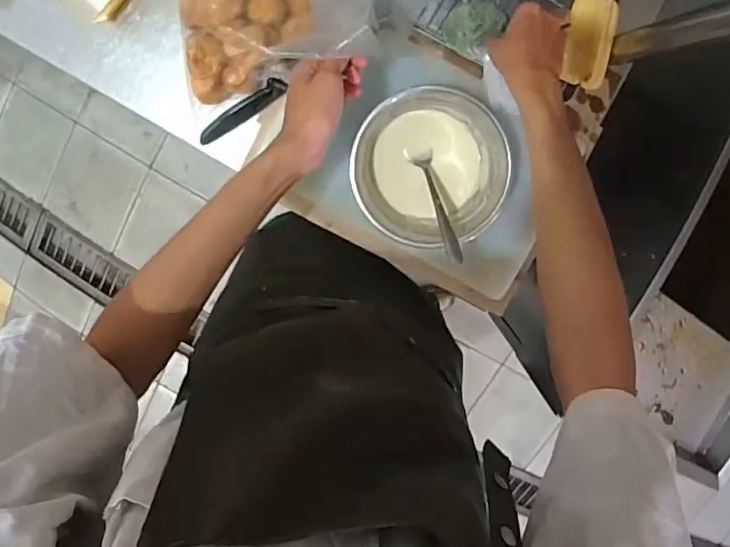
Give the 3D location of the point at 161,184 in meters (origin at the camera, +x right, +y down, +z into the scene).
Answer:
(-0.593, -0.253, 1.481)

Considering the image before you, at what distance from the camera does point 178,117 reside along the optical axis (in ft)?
2.04

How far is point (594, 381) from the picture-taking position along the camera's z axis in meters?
0.39

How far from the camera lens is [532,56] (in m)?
0.48

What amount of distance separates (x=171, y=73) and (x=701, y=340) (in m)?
0.89

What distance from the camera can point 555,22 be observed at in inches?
19.41

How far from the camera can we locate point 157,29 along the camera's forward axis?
577mm

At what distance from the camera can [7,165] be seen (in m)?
1.51

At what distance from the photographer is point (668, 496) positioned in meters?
0.29

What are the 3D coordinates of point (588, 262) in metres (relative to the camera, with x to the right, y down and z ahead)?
(0.184, -0.007, 0.418)

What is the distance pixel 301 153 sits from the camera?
18.48 inches

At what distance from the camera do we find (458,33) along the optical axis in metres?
0.53

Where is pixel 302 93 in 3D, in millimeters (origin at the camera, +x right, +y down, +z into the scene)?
(-57, -162, 468)
